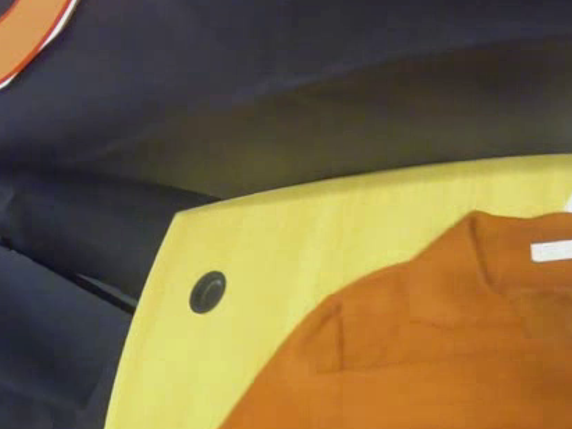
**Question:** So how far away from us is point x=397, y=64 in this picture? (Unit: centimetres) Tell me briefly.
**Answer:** Close to 29.4 cm.

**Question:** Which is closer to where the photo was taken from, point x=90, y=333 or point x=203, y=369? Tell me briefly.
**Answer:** I'd say point x=203, y=369.

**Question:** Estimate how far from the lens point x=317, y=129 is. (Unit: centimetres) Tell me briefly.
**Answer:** 40.1 cm.

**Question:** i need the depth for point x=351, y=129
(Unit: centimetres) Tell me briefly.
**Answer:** 39.5 cm.

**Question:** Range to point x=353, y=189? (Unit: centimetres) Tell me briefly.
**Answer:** Point x=353, y=189 sits about 48.9 cm away.

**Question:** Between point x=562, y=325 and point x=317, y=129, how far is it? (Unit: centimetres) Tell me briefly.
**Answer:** About 27.8 cm.

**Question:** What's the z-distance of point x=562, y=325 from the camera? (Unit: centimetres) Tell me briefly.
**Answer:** Looks like 25.8 cm.

